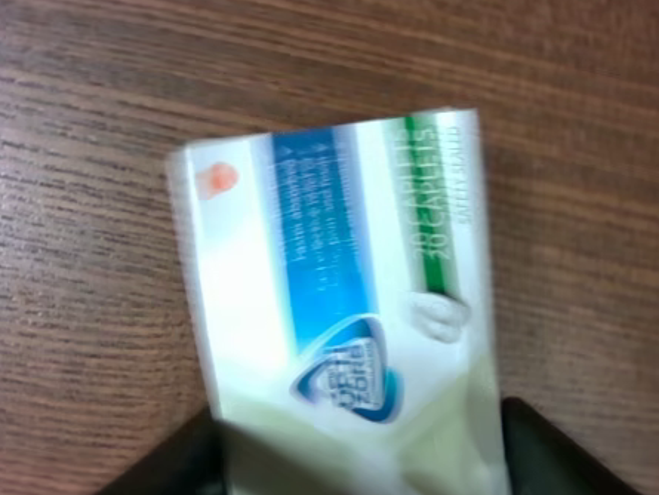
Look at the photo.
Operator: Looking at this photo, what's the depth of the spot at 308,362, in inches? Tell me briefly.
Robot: Looking through the camera, the spot at 308,362 is about 3.1 inches away.
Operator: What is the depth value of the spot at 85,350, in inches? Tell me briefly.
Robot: The distance between the lens and the spot at 85,350 is 4.3 inches.
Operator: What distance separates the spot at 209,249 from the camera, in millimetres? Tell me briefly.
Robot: From where the picture was taken, the spot at 209,249 is about 81 millimetres away.
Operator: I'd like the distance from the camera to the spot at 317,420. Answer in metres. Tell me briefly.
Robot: Measured from the camera, the spot at 317,420 is 0.079 metres away.
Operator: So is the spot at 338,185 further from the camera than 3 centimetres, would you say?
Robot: yes
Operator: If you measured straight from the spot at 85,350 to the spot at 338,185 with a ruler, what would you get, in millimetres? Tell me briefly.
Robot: Going straight from the spot at 85,350 to the spot at 338,185 covers 69 millimetres.
